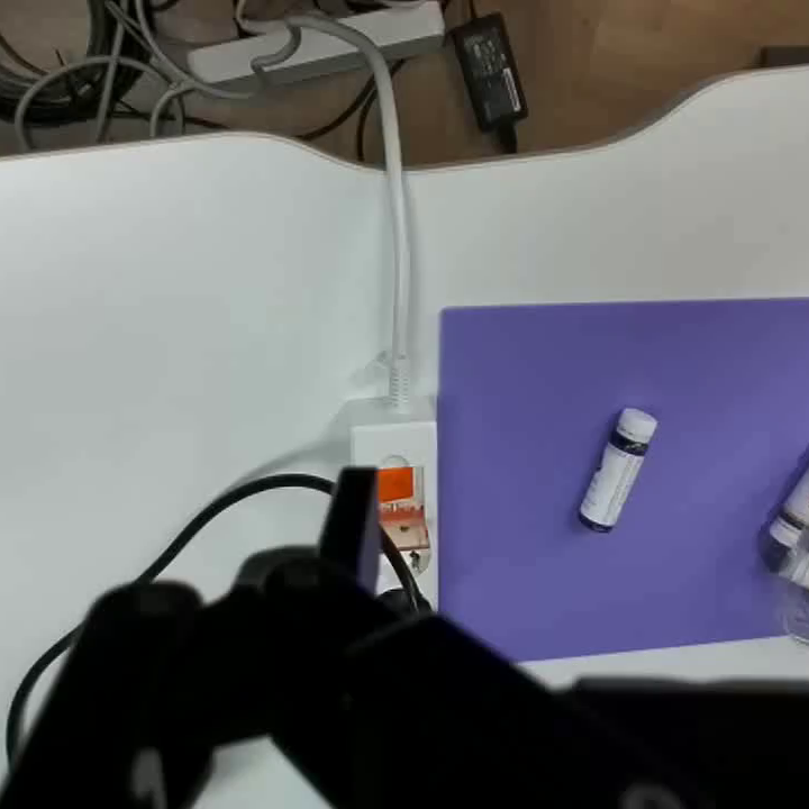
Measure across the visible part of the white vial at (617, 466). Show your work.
Actual size: about 8.3 cm
Edges: (592, 528), (642, 410)
Apparent size = sqrt((642 - 592)^2 + (528 - 410)^2) = 128 px
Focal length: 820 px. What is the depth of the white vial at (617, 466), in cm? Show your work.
Distance from the camera = focal length * actual size / apparent size = 820 * 8.3 / 128 = 53.2 cm
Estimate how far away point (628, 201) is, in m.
0.464
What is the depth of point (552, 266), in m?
0.472
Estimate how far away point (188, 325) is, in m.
0.448
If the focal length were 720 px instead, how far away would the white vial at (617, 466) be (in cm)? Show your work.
Distance from the camera = focal length * actual size / apparent size = 720 * 8.3 / 128 = 46.7 cm
